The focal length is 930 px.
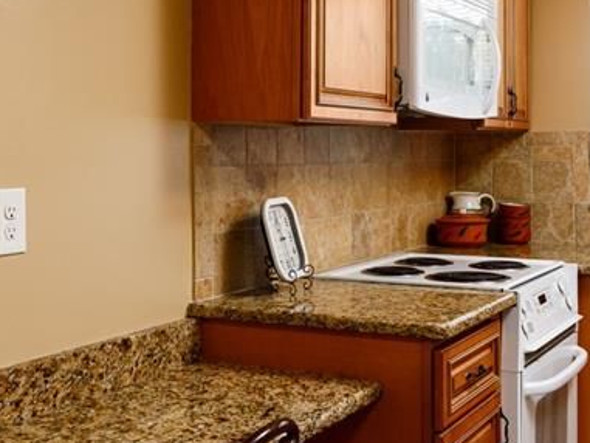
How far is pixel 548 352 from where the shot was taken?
9.07ft

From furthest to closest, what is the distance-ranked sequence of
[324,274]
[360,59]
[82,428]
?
[324,274], [360,59], [82,428]

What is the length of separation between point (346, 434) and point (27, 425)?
735 mm

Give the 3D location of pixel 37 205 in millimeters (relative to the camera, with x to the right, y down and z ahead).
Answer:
(-515, -35, 1891)

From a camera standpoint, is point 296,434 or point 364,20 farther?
point 364,20

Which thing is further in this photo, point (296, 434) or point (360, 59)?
point (360, 59)

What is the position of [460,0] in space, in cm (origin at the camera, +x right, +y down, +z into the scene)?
(51, -68, 281)

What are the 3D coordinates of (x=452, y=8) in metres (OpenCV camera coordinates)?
(0.48, -0.64, 2.76)

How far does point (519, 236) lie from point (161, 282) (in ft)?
6.33

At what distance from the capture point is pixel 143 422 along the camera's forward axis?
183cm

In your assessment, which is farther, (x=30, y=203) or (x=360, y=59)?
(x=360, y=59)

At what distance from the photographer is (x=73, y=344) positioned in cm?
200

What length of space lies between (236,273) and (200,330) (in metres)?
0.24

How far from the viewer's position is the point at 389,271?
2.91 meters

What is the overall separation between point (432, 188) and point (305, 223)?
1.08 metres

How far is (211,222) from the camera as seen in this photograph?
7.93 ft

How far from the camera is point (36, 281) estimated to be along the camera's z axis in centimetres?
190

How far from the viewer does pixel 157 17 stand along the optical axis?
7.21 ft

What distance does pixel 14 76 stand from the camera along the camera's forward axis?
182cm

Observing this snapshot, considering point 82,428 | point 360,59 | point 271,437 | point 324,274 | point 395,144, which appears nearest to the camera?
point 271,437

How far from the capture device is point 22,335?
1.88 m

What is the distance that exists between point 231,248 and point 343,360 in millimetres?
486

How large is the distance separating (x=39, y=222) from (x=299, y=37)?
735mm
